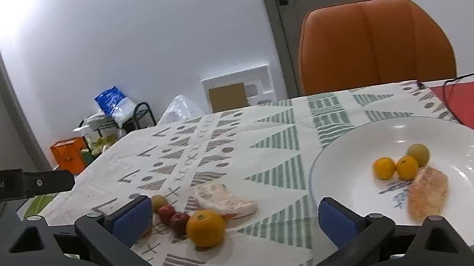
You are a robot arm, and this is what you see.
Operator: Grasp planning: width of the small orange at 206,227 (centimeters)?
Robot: 3.8cm
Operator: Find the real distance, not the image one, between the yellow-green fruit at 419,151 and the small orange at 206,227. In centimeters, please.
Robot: 23.2cm
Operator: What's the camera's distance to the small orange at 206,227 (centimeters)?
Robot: 25.2cm
